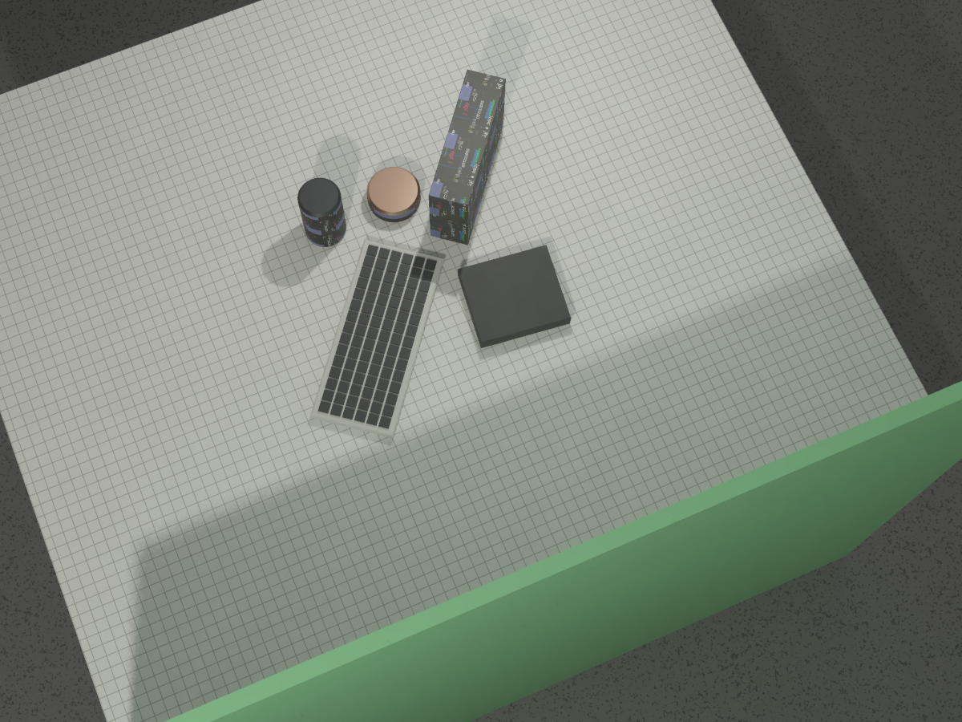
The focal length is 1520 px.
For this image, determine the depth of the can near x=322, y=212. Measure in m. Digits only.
2.29
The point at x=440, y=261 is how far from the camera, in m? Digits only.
2.38
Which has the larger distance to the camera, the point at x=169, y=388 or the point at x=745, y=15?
point at x=745, y=15
